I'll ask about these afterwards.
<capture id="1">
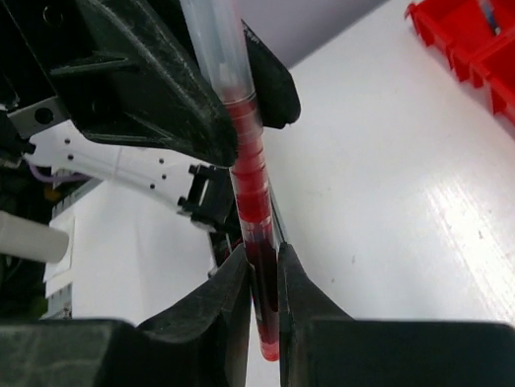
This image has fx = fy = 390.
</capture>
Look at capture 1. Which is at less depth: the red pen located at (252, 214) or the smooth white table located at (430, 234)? The red pen
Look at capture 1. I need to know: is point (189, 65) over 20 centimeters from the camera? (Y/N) N
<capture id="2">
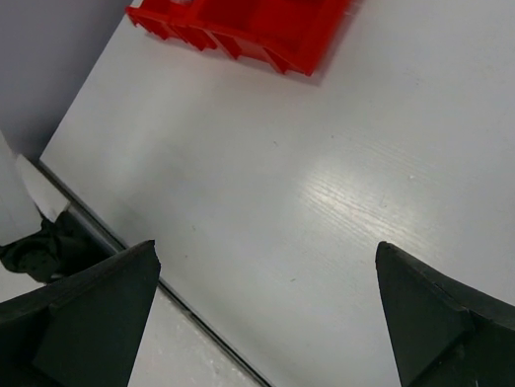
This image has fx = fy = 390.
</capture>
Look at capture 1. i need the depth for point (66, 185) 106.4 centimeters
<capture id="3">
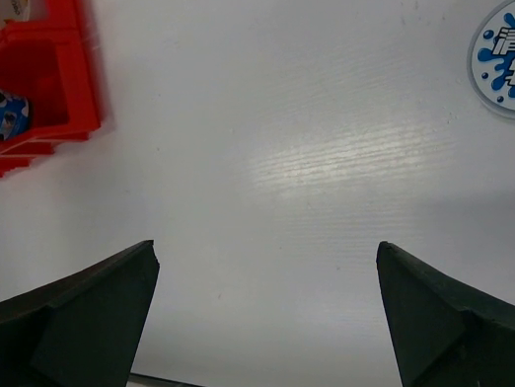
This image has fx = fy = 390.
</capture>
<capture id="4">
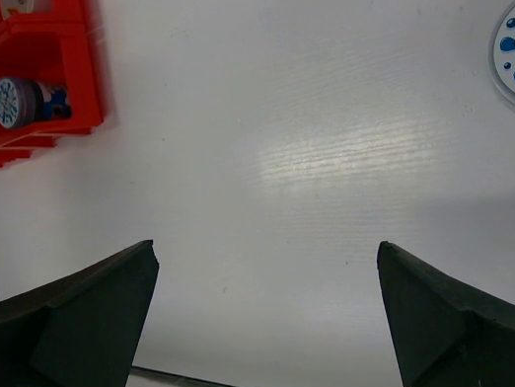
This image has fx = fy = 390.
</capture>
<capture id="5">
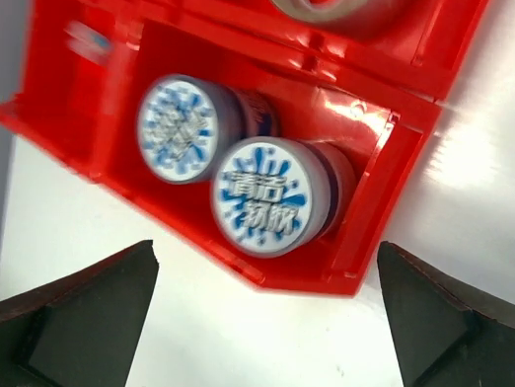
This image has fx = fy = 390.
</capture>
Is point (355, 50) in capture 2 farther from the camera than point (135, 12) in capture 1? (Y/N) Y
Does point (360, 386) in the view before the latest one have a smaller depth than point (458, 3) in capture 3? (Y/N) N
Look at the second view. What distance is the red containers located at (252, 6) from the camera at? 58.1 centimeters
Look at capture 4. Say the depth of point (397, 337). 12.1 centimeters
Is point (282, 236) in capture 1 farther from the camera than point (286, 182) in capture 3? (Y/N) Y
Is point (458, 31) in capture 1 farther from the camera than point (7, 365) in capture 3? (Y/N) Y
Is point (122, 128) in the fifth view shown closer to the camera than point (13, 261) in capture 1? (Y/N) Y
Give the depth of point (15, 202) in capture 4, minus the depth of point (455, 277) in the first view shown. 21.6 centimeters
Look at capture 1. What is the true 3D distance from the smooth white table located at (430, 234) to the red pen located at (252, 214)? 42.9 centimeters
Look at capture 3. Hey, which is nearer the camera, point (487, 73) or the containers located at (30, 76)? Point (487, 73)
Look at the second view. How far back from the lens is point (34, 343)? 7.8 centimeters
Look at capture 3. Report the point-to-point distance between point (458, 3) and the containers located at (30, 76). 52.7 centimeters
